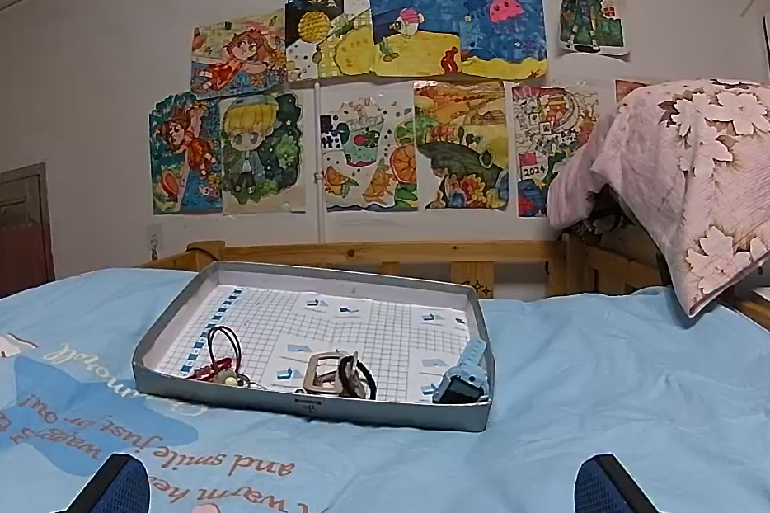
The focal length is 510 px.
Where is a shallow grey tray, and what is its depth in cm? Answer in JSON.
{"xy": [308, 407], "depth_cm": 45.3}
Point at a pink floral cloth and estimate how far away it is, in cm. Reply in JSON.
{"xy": [741, 170], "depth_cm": 53.7}
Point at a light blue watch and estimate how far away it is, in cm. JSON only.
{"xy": [461, 376], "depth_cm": 44.1}
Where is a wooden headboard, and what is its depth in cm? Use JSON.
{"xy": [354, 254], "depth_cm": 141.8}
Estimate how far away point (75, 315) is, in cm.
58.4
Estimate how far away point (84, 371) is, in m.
0.461
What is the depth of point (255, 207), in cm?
147.1
